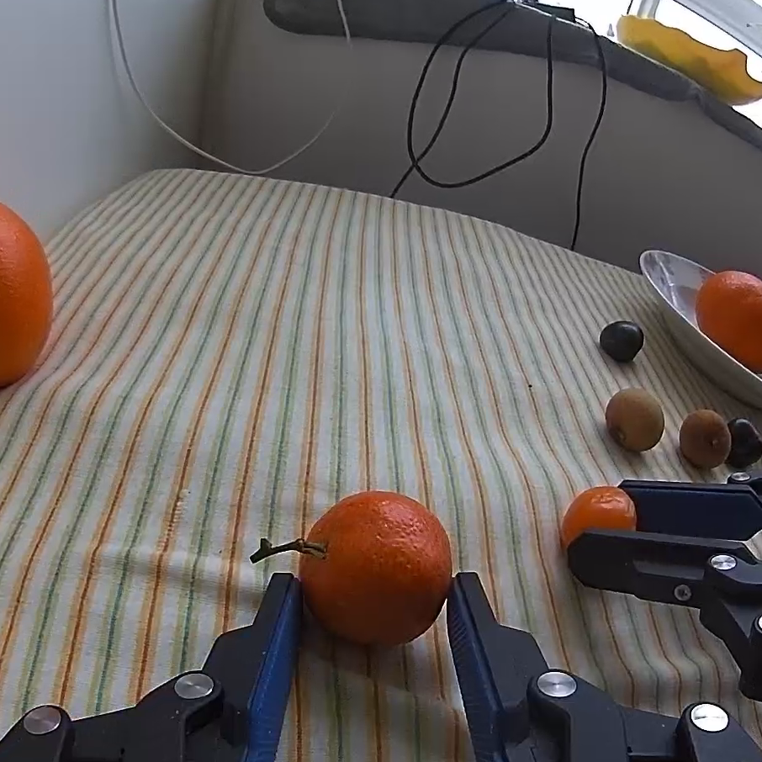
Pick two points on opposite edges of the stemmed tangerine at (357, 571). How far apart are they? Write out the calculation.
Real size ≈ 3.6 cm
Endpoints: (314, 618), (420, 503)
Size in pixels = sqrt((420 - 314)^2 + (618 - 503)^2) = 156 px
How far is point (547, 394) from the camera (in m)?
0.218
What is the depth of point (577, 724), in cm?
6.7
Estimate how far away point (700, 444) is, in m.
0.200
